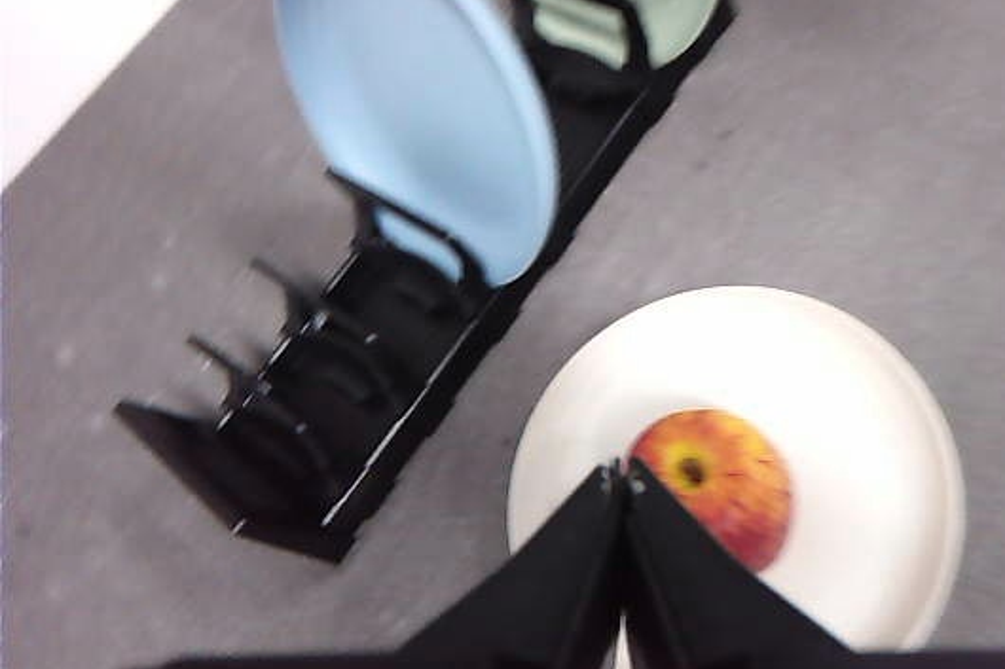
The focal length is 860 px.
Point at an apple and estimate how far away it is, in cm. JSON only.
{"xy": [710, 455], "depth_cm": 35.9}
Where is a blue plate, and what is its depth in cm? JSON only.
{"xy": [410, 76], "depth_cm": 47.2}
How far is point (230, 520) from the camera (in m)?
0.405
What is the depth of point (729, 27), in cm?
55.2
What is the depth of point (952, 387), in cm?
40.9
